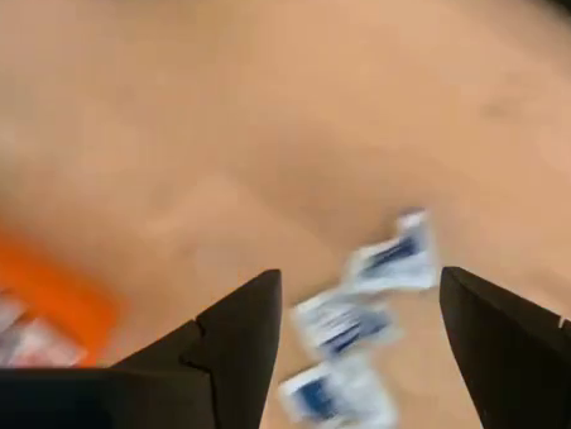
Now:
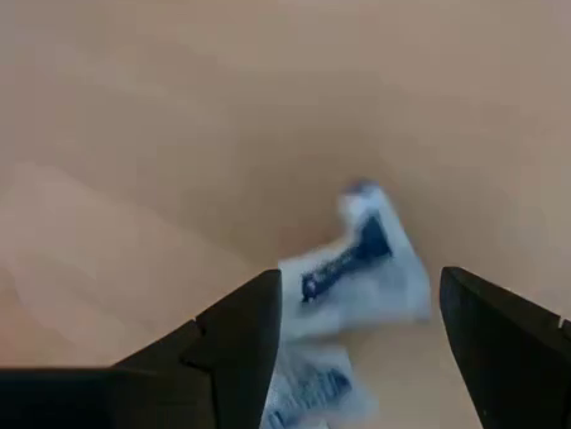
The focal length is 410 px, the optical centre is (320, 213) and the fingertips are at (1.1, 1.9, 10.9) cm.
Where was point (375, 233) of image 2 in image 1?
[413, 240]
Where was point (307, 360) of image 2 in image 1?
[359, 307]
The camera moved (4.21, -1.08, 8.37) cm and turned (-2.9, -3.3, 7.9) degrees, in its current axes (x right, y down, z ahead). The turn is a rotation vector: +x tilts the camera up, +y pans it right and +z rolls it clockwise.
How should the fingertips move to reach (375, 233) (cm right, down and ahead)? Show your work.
In image 1: (413, 240)
Lens distortion: small
With the camera's turn undone = (413, 240) rotated by (2.9, 3.3, -7.9) degrees = (439, 205)
Parallax in x = 439 − 375 = 64 px
Pixels from centre = 439 − 320 = 119 px
Depth = (focal length × move right − pixels from centre × move ahead) / parallax = (410 × 4.21 − 119 × 8.37) / 64 = (1726.1 − 996.03) / 64 = 730.07 / 64 = 11.4 cm
Right of the camera = (x − centre x) × depth / focal length = (375 − 320) × 11.4 / 410 = 1.5 cm
Down from the camera = (y − centre y) × depth / focal length = (233 − 213) × 11.4 / 410 = 0.6 cm
Offset = (right, down, depth) − fingertips = (1.5, 0.6, 11.4) − (1.1, 1.9, 10.9) = (0.4, -1.3, 0.5) cm
If I closed now, would that point be between the fingertips? maybe
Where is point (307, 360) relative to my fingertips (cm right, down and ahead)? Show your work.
In image 1: (359, 307)
Lens distortion: small
With the camera's turn undone = (359, 307) rotated by (2.9, 3.3, -7.9) degrees = (394, 278)
Parallax in x = 394 − 307 = 87 px
Pixels from centre = 394 − 320 = 74 px
Depth = (focal length × move right − pixels from centre × move ahead) / parallax = (410 × 4.21 − 74 × 8.37) / 87 = (1726.1 − 619.38) / 87 = 1106.72 / 87 = 12.7 cm
Right of the camera = (x − centre x) × depth / focal length = (307 − 320) × 12.7 / 410 = -0.4 cm
Down from the camera = (y − centre y) × depth / focal length = (360 − 213) × 12.7 / 410 = 4.6 cm
Offset = (right, down, depth) − fingertips = (-0.4, 4.6, 12.7) − (1.1, 1.9, 10.9) = (-1.5, 2.7, 1.8) cm
If I closed now, would that point be between the fingertips? no
